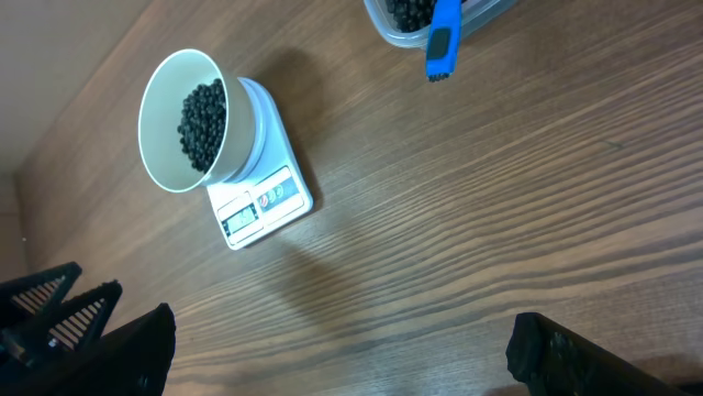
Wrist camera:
### Where along the depth axis is the surface at (x=662, y=206), counting from the camera (mm)?
279 mm, roughly.

### Give the depth of the surface at (x=523, y=369) relative to the camera. Answer in mm.
Its depth is about 91 mm.

### What's the camera depth reading for the surface at (x=154, y=223) (mm)?
It's 612 mm away.

### Does the camera see the surface at (x=419, y=231) at a greater distance than the surface at (x=49, y=350)? Return a boolean.
True

### Which would the camera see as farther away: the surface at (x=309, y=39) or the surface at (x=538, y=328)?
My answer is the surface at (x=309, y=39).

### How far is the surface at (x=538, y=328) from the surface at (x=49, y=350) (mm)?
Close to 343 mm.

